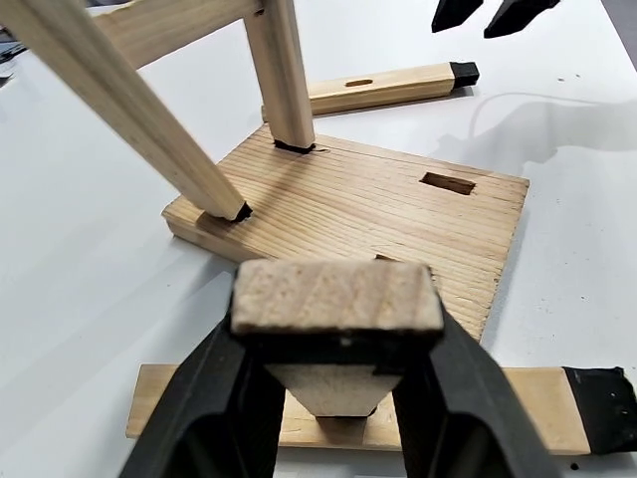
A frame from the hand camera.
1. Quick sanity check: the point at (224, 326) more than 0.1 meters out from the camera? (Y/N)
N.
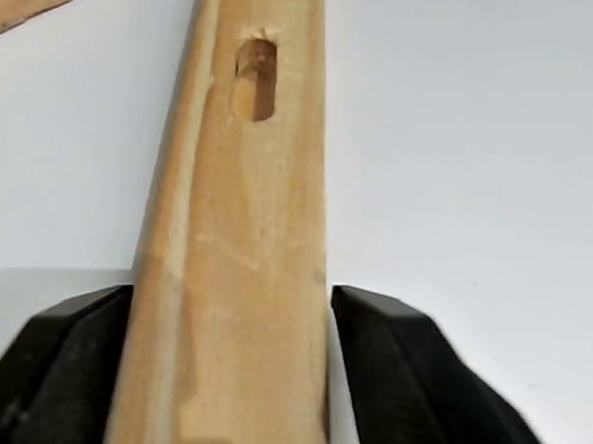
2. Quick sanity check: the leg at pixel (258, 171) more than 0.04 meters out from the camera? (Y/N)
Y.
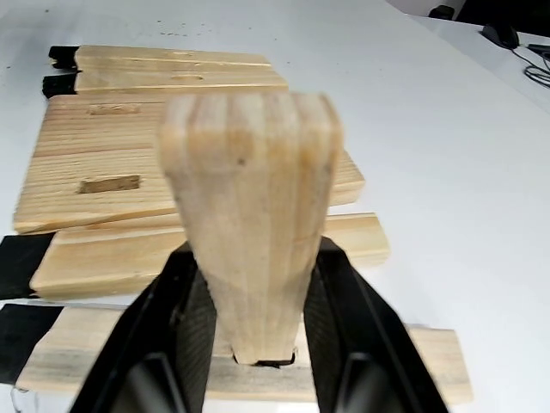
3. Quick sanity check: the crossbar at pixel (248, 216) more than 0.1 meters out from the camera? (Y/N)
N.
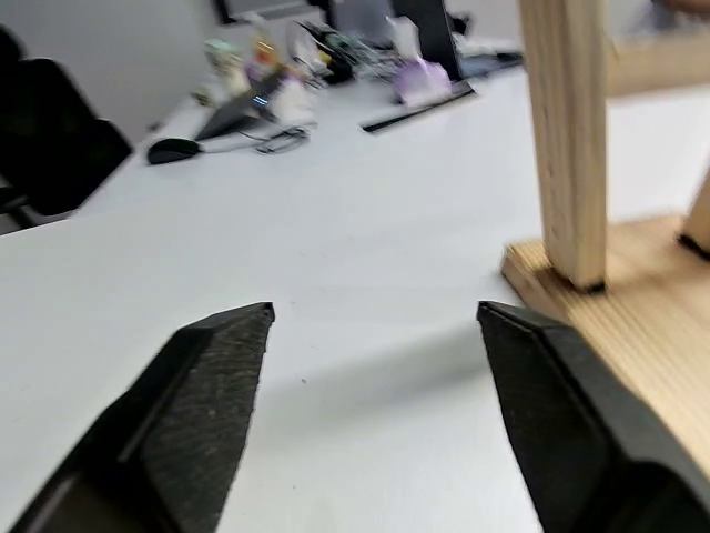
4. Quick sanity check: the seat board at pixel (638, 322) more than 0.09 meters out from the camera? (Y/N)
Y.
